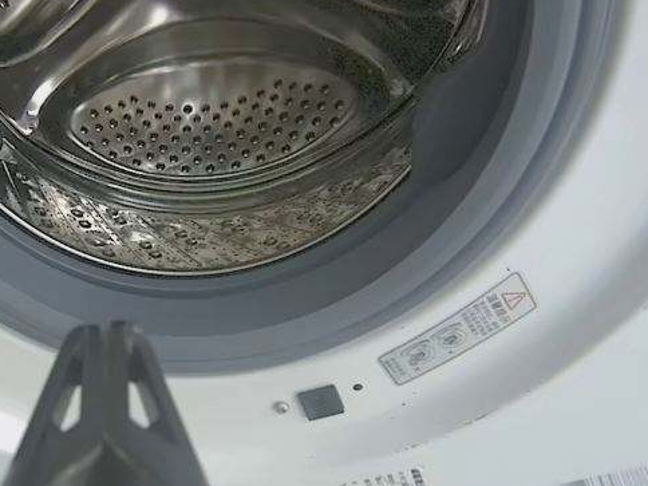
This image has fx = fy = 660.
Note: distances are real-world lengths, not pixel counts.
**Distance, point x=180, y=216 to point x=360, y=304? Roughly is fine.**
Looks like 16in.

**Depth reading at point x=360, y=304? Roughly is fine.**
Close to 14in.

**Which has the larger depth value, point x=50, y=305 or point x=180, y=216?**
It would be point x=180, y=216.

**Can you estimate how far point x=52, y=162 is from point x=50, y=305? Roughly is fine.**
About 15in, straight-line.

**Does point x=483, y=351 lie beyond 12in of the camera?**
yes

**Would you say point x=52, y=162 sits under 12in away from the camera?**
no

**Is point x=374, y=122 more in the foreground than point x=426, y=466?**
no

